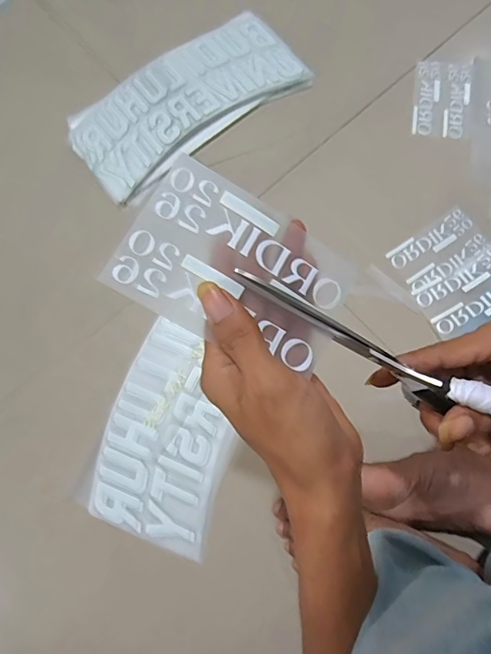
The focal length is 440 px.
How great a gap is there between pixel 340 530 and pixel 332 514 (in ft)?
0.03

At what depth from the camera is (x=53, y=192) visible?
63.5cm

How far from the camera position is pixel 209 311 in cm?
23.3

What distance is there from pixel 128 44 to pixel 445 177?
1.714 feet

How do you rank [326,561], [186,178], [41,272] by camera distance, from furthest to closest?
[41,272]
[186,178]
[326,561]

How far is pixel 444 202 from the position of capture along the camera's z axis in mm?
566

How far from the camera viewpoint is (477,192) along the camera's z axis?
0.56m

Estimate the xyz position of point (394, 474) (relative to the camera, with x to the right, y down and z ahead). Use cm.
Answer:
(14.5, 14.3, 41.5)

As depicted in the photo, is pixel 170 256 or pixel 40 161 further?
pixel 40 161

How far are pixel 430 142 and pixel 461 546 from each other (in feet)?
1.64

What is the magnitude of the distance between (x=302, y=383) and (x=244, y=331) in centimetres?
3.9

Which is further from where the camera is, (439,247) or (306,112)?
(306,112)

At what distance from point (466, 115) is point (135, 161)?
0.45 meters

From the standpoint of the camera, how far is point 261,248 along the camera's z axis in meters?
0.25

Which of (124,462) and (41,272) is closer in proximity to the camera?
(124,462)

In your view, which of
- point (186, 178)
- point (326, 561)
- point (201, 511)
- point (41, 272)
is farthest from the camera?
point (41, 272)

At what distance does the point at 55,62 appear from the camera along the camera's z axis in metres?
0.70

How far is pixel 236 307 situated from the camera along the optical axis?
9.08 inches

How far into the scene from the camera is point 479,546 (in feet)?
1.48

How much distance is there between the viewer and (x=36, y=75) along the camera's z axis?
69.6 cm

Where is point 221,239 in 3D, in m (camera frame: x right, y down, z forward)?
(-0.012, -0.047, 0.243)

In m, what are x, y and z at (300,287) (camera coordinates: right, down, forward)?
(0.032, -0.022, 0.254)

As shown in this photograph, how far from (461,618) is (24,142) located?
0.75 metres
